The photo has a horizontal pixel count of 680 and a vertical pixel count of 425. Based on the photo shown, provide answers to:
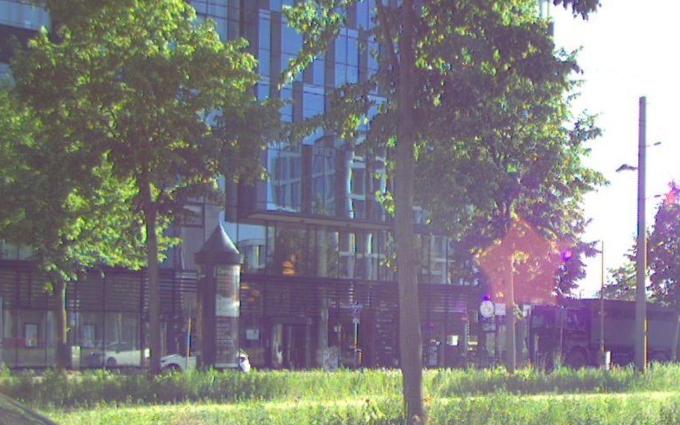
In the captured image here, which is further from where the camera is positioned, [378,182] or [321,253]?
[321,253]

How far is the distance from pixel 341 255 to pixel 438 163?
34309mm

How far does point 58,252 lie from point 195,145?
11.1 m

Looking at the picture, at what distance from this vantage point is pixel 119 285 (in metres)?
44.4

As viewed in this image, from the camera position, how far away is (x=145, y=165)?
1812cm

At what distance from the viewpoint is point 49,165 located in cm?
1826

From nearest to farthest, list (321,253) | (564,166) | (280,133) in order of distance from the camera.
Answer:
(280,133) → (564,166) → (321,253)

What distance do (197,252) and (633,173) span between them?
1463 cm

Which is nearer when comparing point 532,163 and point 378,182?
point 378,182

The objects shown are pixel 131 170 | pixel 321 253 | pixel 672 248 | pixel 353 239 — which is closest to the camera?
pixel 131 170

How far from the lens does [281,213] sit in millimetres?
47875

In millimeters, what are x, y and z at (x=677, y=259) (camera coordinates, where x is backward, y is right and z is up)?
(-40982, 16598, -2174)

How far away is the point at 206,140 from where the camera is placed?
19.3 m

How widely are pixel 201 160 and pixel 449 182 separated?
597cm

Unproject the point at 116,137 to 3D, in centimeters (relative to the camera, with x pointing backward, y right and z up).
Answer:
(-1872, -469, 147)

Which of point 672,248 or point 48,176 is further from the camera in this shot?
point 672,248

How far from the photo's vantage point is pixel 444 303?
199ft

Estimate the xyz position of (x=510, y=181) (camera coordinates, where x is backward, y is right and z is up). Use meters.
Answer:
(-22.21, 4.45, 0.76)

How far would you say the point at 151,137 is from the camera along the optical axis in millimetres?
18725

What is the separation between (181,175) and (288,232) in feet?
136

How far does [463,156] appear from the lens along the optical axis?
22.2 m

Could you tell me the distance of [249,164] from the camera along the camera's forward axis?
21056 mm

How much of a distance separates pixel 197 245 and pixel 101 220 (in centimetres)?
342
